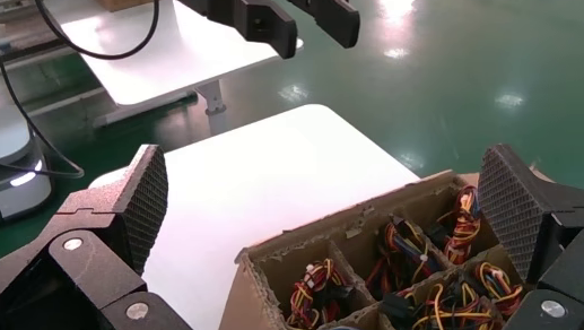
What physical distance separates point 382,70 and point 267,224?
1.858m

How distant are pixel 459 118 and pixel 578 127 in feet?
1.578

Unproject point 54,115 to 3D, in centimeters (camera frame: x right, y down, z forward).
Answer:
(-111.3, -23.2, 228.7)

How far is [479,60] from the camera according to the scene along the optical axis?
2.541m

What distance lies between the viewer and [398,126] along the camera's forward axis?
2117 millimetres

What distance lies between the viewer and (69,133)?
2165 millimetres

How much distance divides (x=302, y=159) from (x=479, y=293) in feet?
1.887

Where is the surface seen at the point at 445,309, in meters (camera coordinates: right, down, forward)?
(0.123, 0.114, 0.401)

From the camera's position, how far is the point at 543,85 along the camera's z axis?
2.318 m

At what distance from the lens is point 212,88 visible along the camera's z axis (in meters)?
1.353

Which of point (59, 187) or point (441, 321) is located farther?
point (59, 187)

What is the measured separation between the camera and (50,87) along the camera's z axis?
98.08 inches

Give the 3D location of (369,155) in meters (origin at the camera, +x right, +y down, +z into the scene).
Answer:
(0.153, -0.020, 0.968)

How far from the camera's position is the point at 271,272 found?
483 mm

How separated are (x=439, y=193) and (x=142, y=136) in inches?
70.97

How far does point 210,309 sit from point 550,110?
197.5 centimetres

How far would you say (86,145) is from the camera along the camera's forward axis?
6.844ft

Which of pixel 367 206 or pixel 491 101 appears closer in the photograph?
pixel 367 206

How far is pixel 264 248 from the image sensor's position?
1.548 ft

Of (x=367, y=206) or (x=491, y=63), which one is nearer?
(x=367, y=206)

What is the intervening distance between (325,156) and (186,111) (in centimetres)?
145.2
